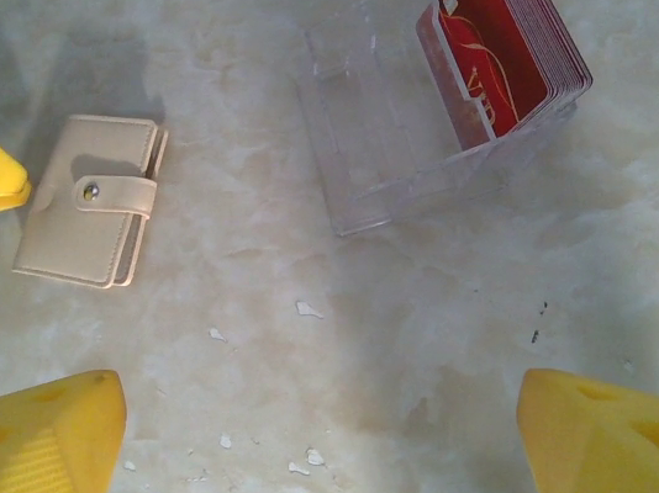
the credit cards @ [504, 33] height off gripper centerline, wrist view (centimetres; count up as positive): 5.1
remaining gripper advance to the credit cards @ [504, 33] (centimetres): 14.7
the credit cards @ [504, 33] L/R of the gripper: right
